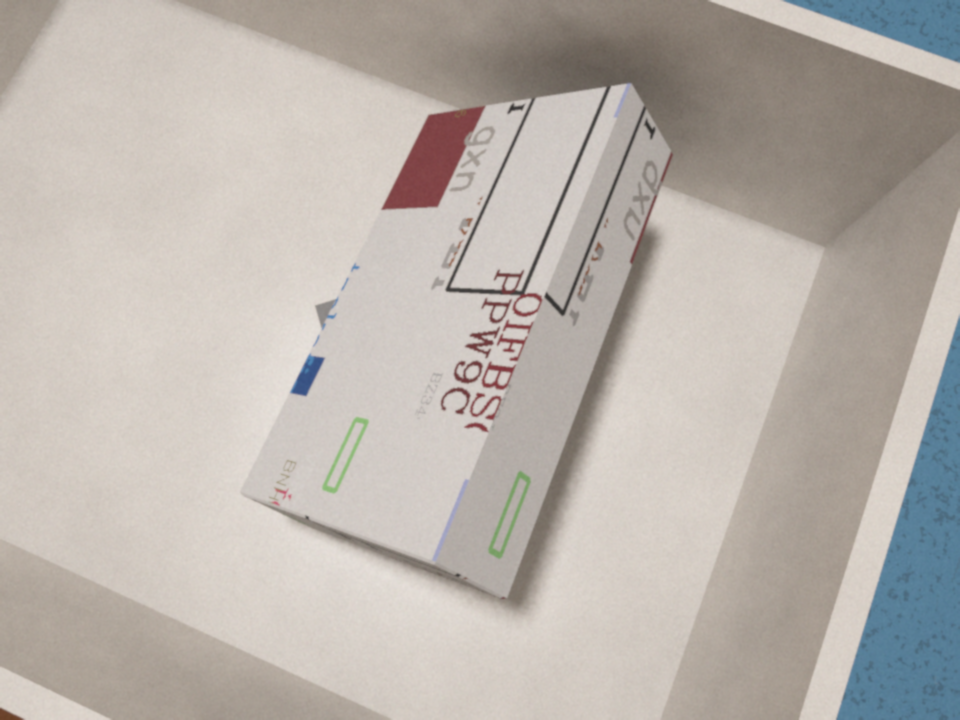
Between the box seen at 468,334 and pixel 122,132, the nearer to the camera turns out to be the box seen at 468,334.
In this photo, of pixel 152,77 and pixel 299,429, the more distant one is pixel 152,77.
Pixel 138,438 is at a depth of 32.8 cm.
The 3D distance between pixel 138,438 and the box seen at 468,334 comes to 16.5 cm.
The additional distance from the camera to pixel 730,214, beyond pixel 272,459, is 7.9 cm.
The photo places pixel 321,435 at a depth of 26.0 cm.
